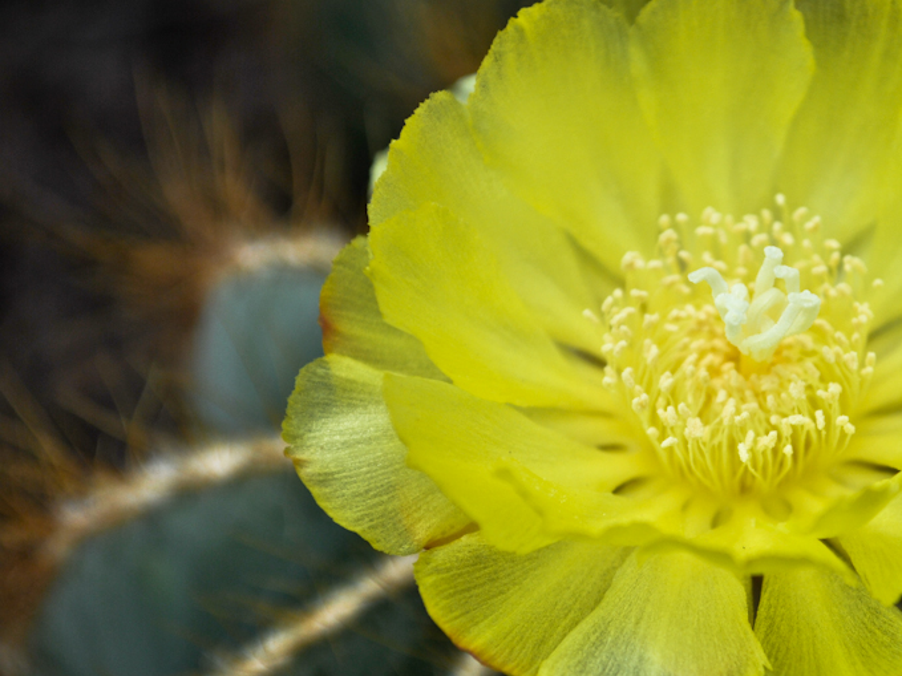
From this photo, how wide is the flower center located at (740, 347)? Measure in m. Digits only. 0.020
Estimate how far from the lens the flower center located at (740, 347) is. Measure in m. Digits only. 0.123
